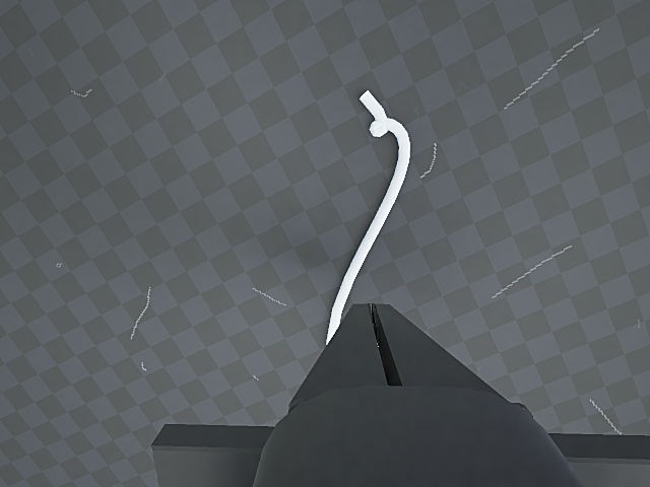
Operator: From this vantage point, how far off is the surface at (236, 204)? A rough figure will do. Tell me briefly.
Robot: Maybe 16 centimetres.
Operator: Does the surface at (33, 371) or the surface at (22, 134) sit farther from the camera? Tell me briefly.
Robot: The more distant is the surface at (33, 371).
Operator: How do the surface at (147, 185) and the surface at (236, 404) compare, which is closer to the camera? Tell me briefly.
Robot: The surface at (147, 185) is the nearer one.
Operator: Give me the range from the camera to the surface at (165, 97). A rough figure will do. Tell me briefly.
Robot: It's roughly 16 centimetres from the lens.
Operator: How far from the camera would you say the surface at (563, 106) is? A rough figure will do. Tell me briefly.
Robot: 15 centimetres from the camera.
